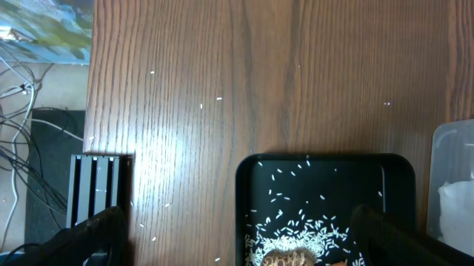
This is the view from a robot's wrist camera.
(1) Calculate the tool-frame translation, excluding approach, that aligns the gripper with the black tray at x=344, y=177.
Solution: Go 127 millimetres to the right and 101 millimetres down.
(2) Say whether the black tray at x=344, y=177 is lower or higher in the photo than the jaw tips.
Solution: The black tray at x=344, y=177 is higher in the photo.
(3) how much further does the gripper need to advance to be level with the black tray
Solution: 164 millimetres more.
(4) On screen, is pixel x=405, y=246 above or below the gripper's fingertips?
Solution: Pixel x=405, y=246 appears below the gripper's fingertips in the photo.
